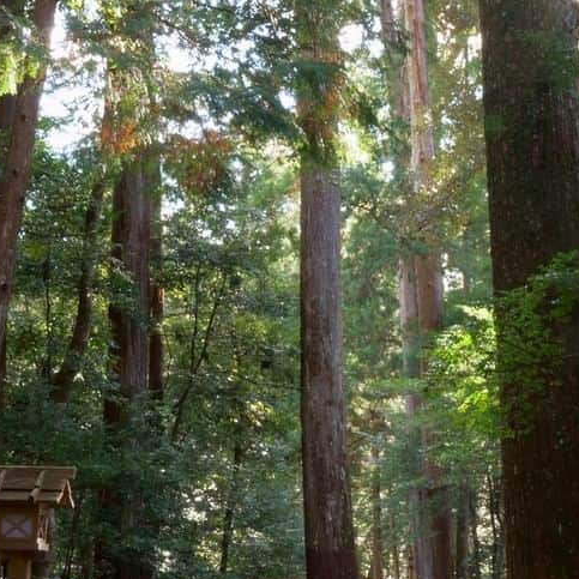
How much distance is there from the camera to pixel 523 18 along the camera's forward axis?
893 centimetres

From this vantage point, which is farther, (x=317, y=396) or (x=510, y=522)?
(x=317, y=396)

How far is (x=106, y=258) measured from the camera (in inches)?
460

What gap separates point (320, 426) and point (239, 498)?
6.18m

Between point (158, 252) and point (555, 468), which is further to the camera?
point (158, 252)

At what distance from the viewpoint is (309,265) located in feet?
47.0

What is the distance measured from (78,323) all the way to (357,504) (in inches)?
1155

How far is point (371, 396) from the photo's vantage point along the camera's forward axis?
29.1m

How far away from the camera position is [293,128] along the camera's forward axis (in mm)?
6691

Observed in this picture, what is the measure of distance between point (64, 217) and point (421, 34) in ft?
35.5

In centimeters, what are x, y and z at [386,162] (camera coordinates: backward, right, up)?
(-2724, 254, 331)

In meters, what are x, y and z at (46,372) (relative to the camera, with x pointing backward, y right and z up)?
(-12.56, -2.77, -0.93)

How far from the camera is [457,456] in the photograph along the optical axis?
48.8 feet

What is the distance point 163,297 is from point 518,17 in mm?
11333

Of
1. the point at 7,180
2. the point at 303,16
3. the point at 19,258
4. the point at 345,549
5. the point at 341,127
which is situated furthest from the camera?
the point at 345,549

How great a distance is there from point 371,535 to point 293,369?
2456 cm

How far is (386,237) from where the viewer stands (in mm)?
23016

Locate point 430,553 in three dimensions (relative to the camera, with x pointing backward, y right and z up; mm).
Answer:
(-23998, 3193, -5868)

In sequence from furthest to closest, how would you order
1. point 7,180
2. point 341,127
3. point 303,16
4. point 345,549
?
point 345,549 > point 341,127 > point 303,16 > point 7,180

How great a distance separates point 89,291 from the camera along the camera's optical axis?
1204cm

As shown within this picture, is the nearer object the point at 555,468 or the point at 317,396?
the point at 555,468

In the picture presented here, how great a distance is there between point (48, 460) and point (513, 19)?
621 cm

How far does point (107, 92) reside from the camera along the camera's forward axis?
6.95 meters
